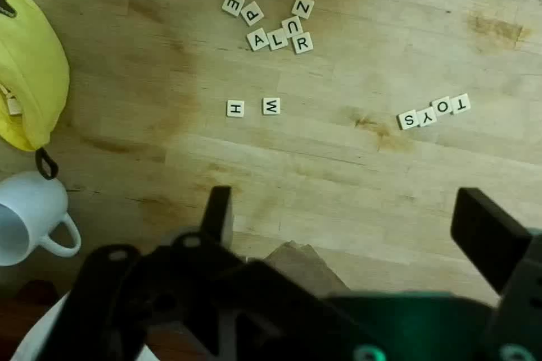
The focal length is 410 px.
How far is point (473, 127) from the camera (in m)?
0.463
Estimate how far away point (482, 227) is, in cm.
13.9
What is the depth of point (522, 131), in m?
0.461
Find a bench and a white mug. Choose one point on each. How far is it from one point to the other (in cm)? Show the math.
Bench: pixel (349, 169), depth ≈ 49.0 cm
White mug: pixel (37, 199), depth ≈ 46.8 cm
Difference in the image plane ≈ 36.0 cm
Depth difference = 49.0 − 46.8 = 2.2 cm
Total distance = √(difference in the image plane² + depth difference²) = √(36.0² + 2.2²) = 36.1 cm
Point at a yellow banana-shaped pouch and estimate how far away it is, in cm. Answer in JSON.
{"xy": [12, 58], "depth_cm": 38.2}
